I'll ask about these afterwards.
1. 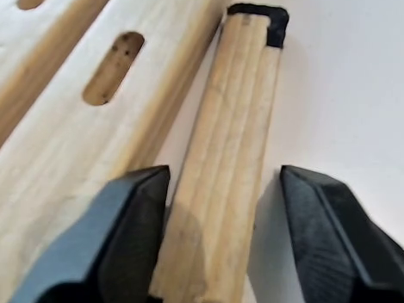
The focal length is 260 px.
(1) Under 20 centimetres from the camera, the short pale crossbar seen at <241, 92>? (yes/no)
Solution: Yes.
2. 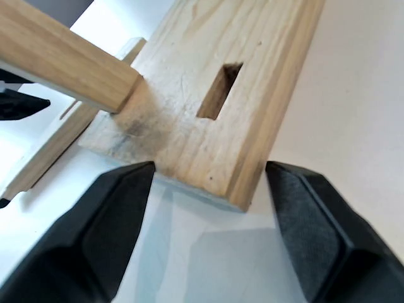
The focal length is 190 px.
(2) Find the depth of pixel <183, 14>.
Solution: ~16.1 centimetres.
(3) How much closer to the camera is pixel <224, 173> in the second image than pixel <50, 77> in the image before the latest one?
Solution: 2.8 centimetres.
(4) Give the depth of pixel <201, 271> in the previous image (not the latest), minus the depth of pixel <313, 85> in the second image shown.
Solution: -3.4 centimetres.
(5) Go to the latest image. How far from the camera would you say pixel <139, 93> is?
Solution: ~14.0 centimetres.
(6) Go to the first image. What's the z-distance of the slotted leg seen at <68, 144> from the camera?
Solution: ~8.8 centimetres.
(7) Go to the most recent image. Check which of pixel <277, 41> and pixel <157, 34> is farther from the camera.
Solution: Pixel <157, 34>.
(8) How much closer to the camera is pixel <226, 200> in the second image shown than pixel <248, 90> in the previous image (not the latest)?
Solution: 2.3 centimetres.
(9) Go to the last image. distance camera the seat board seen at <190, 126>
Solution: ~10.1 centimetres.
